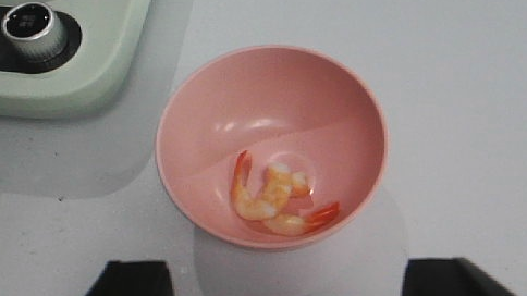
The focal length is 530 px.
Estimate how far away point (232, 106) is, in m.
0.351
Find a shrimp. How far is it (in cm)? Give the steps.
Location: (284, 224)
Opposite edges: (269, 228), (336, 215)
Size in the image = sqrt((336 - 269)**2 + (228 - 215)**2) = 68 px
Physical size ~ 4.1 cm
Depth = focal length * physical size / size in the image = 530 * 4.1 / 68 = 32.0 cm
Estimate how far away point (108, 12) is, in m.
0.355
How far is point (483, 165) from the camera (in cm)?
36.3
